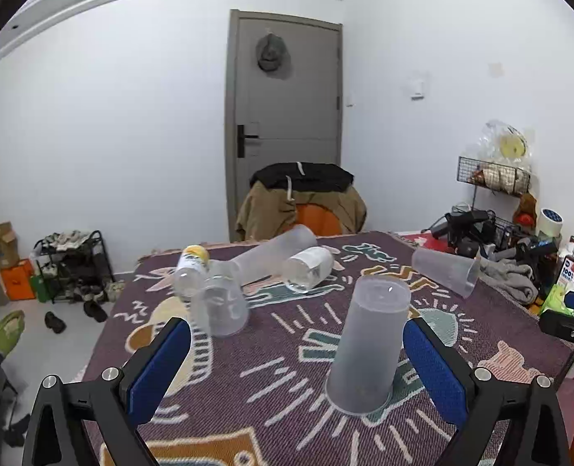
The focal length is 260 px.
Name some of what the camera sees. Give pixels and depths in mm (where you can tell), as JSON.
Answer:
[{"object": "yellow-capped bottle", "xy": [189, 270], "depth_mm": 434}, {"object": "frosted translucent cup", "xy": [365, 342], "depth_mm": 202}, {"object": "small clear cup", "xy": [220, 307]}, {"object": "long clear tube", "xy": [272, 253]}, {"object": "labelled bottle", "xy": [307, 268], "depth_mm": 448}, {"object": "patterned cloth", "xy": [285, 375], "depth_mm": 287}]

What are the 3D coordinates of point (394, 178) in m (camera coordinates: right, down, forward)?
(0.618, -0.323, 1.361)

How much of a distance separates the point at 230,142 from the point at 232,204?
0.450 metres

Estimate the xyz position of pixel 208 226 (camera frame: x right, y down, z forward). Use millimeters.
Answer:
(-585, -48, 1841)

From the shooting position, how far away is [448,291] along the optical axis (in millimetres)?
447

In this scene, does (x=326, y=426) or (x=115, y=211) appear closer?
(x=326, y=426)

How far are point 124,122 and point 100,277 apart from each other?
1.125 m

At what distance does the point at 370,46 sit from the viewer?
130.3 centimetres

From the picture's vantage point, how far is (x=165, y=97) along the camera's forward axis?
4.695ft

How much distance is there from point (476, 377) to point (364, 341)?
0.505 feet

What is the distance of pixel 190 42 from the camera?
1.329 metres

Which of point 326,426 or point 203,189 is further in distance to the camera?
point 203,189

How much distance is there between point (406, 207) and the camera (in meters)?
1.296

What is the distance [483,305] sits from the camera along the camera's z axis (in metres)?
0.388

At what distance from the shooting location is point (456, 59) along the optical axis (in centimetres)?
74.7

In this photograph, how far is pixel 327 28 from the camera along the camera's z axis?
1.530 metres

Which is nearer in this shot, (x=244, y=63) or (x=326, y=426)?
(x=326, y=426)

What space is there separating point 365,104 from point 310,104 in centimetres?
43.0
